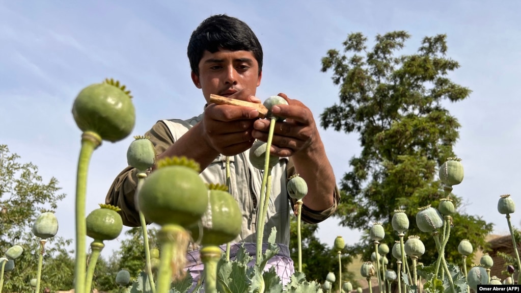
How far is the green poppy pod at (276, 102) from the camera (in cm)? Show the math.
Opposite edges: (276, 95), (276, 120)
Actual size ≈ 6.8 cm
Size in pixels = 120 - 95 = 25 px
Focal length ≈ 500 px
Distance from the camera = focal length × actual size / size in pixels = 500 × 6.8 / 25 = 136.0 cm
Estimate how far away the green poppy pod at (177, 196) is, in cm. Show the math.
Opposite edges: (138, 192), (207, 192)
Actual size ≈ 6.5 cm
Size in pixels = 207 - 138 = 69 px
Distance from the camera = focal length × actual size / size in pixels = 500 × 6.5 / 69 = 47.1 cm
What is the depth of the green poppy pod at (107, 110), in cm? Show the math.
Opposite edges: (71, 110), (135, 110)
Actual size ≈ 7.9 cm
Size in pixels = 135 - 71 = 64 px
Distance from the camera = focal length × actual size / size in pixels = 500 × 7.9 / 64 = 61.7 cm
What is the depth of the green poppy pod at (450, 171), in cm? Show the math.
Opposite edges: (451, 157), (451, 186)
Actual size ≈ 10.2 cm
Size in pixels = 186 - 157 = 29 px
Distance from the camera = focal length × actual size / size in pixels = 500 × 10.2 / 29 = 175.9 cm
